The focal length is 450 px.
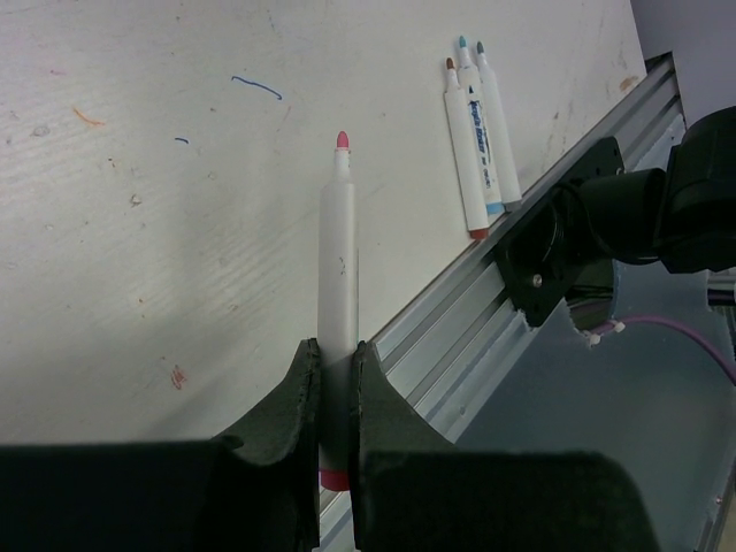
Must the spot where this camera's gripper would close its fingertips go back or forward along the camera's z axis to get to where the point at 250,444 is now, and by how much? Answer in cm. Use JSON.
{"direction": "back", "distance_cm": 7.7}

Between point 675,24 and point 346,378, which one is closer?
point 346,378

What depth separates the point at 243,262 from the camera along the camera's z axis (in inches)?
7.74

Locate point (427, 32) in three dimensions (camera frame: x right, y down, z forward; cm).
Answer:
(3.1, -14.8, 26.8)

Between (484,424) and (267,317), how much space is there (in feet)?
0.555

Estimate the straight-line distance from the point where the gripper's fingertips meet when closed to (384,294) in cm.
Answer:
10.1

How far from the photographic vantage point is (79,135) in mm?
159

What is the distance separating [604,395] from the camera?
397 millimetres

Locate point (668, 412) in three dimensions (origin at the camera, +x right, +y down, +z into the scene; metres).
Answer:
(0.324, 0.147, 0.490)

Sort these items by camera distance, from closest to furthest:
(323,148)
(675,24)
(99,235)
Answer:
1. (99,235)
2. (323,148)
3. (675,24)

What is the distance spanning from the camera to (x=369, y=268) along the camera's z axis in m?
0.240

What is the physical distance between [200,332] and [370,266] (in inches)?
3.70

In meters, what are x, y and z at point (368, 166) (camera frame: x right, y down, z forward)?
(-0.004, -0.061, 0.240)

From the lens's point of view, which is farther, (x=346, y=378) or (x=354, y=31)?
(x=354, y=31)

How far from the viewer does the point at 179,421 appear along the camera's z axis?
18.0 cm

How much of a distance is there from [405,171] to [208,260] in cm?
12.4

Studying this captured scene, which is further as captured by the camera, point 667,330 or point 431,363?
point 667,330

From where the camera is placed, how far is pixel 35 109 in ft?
0.495

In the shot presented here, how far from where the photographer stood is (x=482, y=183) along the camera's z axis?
0.953 feet

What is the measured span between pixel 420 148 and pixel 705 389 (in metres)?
0.546

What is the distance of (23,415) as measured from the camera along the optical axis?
14.9cm

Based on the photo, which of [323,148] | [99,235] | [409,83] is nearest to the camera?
[99,235]

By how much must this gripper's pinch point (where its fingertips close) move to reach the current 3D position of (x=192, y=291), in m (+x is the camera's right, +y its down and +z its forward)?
(-0.067, -0.020, 0.035)

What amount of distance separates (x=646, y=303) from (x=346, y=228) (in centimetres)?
43.4

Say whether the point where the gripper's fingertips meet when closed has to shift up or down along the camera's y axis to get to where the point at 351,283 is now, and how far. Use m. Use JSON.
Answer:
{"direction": "up", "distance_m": 0.023}

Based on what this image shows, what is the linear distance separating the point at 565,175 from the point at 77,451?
14.95 inches

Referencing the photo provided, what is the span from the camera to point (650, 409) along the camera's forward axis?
460 millimetres
